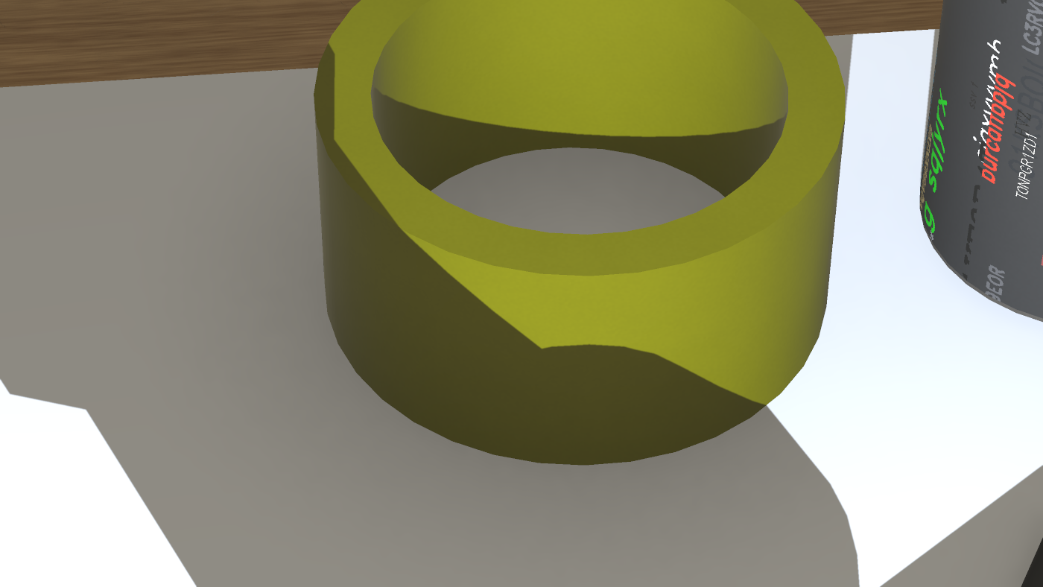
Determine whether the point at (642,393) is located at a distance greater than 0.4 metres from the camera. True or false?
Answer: True.
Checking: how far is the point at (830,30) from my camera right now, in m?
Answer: 1.699 metres.
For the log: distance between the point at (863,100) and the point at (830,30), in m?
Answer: 1.064 metres.
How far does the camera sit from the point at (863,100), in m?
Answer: 0.644 metres.
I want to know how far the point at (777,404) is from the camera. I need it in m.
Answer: 0.583 metres.
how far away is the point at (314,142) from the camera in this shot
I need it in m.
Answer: 0.635 metres.
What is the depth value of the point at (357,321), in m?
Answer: 0.578 metres.
